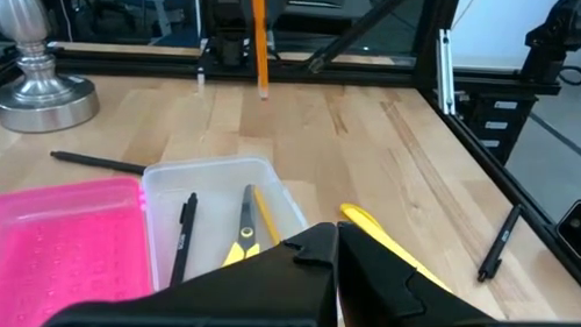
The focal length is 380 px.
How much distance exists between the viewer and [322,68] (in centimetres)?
72.0

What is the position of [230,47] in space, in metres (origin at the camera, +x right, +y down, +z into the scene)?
(-0.107, -0.208, 0.679)

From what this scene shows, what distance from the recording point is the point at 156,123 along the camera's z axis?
1.810 ft

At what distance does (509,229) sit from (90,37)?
10.788 ft

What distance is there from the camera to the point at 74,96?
0.534 metres

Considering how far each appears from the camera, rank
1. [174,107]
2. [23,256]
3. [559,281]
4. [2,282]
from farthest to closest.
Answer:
1. [174,107]
2. [559,281]
3. [23,256]
4. [2,282]

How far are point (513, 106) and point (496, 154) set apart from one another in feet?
0.365

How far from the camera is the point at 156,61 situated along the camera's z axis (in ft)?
2.357

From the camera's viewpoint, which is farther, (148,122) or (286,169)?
(148,122)

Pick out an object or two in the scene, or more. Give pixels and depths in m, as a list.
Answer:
- black pen (184, 239): 0.343 m

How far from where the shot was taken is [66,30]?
1.937 m

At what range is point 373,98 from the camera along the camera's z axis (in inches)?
27.10

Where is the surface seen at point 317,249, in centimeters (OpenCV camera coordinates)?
(0.6, 1.9, 8.4)

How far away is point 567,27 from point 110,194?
0.788 metres

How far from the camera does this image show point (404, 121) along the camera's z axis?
0.618 m

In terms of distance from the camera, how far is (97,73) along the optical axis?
27.06 inches

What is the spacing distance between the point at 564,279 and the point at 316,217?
24.5 cm

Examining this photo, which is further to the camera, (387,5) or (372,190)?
(387,5)
